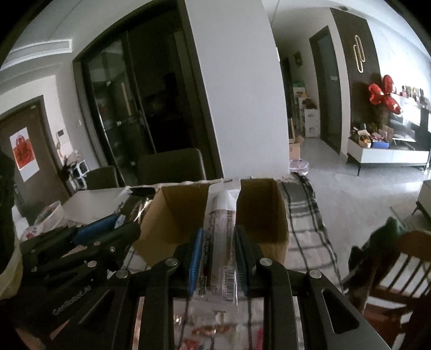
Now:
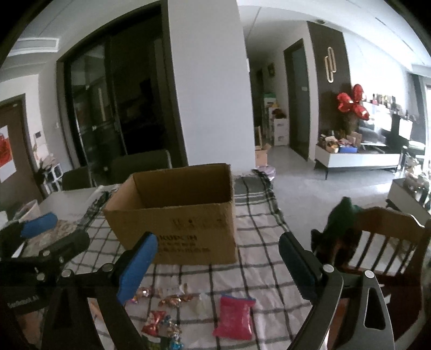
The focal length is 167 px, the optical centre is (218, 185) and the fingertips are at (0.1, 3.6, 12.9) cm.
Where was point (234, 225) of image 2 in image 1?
[284, 260]
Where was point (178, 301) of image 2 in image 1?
[214, 332]
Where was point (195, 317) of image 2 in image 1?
[230, 347]
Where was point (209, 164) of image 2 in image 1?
[253, 179]
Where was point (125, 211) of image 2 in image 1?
[158, 232]
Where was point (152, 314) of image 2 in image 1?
[185, 344]
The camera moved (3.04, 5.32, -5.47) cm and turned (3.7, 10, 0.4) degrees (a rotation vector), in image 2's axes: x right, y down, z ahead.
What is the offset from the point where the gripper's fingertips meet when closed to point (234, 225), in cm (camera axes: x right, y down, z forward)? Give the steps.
Same point in image 1: (284, 260)
Lens distortion: too large to triangulate
Depth ≈ 25.4 cm
Right of the camera ≈ 2.5 cm
Down from the camera ≈ 6.3 cm
Offset = (right, down, depth) - fingertips = (2.5, 6.3, 25.4) - (0.1, 3.6, 12.9) = (2.4, 2.7, 12.5) cm
Would the fingertips close on that exact spot? no
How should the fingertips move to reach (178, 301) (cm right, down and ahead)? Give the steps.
Same point in image 1: (214, 332)
Lens distortion: too large to triangulate
Depth ≈ 22.3 cm
Right of the camera ≈ -6.5 cm
Down from the camera ≈ 19.3 cm
Offset = (right, down, depth) - fingertips = (-6.5, 19.3, 22.3) - (0.1, 3.6, 12.9) = (-6.6, 15.7, 9.4) cm
Would the fingertips close on that exact spot? no
